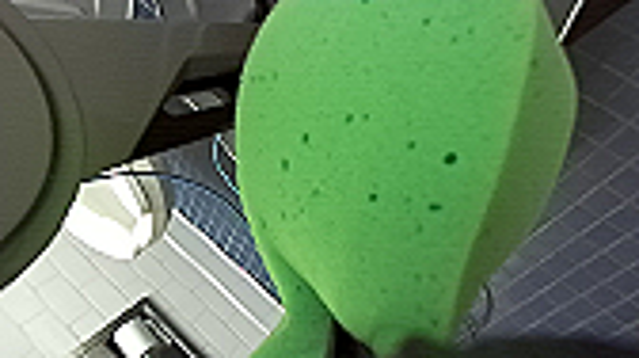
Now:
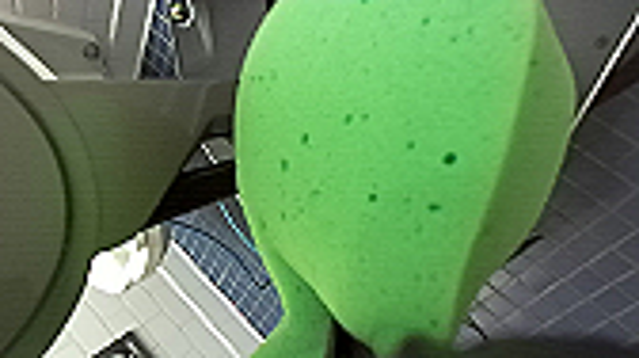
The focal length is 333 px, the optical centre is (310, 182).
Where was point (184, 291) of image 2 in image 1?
[192, 257]
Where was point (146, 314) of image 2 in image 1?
[159, 280]
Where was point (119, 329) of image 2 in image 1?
[135, 295]
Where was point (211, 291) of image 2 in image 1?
[219, 257]
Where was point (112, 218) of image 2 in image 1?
[99, 145]
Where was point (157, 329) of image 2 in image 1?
[171, 294]
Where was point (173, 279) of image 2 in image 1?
[178, 246]
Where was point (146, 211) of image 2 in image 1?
[131, 141]
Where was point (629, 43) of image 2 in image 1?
out of view
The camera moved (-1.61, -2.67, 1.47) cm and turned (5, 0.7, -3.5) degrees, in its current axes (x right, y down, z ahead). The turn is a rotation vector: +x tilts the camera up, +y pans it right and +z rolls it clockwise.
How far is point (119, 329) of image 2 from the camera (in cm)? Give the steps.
Match in image 1: (135, 295)
Lens distortion: small
With the camera's turn undone = (135, 295) rotated by (-5, -0.7, 3.5) degrees = (116, 318)
Shift in y = 318 - 329 = -11 px
Pixels from centre = 318 - 182 = 136 px
Depth = (focal length × move down - pixels from centre × move ahead) / shift = (333 × (-2.67) - 136 × 1.47) / (-11) = (-889.11 - 199.92) / (-11) = -1089.03 / (-11) = 99.0 cm
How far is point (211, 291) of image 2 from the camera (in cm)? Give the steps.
Match in image 1: (219, 257)
Lens distortion: small
With the camera's turn undone = (219, 257) rotated by (-5, -0.7, 3.5) degrees = (207, 282)
Shift in y = 282 - 291 = -9 px, too small to triangulate
Depth ≈ 113.7 cm
